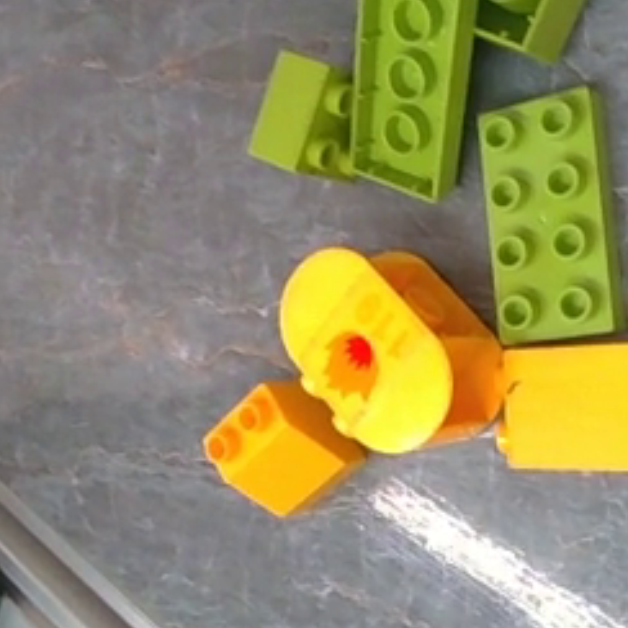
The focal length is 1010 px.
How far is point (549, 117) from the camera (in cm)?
26.1
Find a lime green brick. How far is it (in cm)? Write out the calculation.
Location: (552, 238)
Edges: (538, 97), (562, 338)
Apparent size = sqrt((562 - 538)^2 + (338 - 97)^2) = 242 px
Physical size ≈ 6.3 cm
Depth = focal length * physical size / apparent size = 1010 * 6.3 / 242 = 26.3 cm
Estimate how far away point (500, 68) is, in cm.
28.1
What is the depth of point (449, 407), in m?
0.259
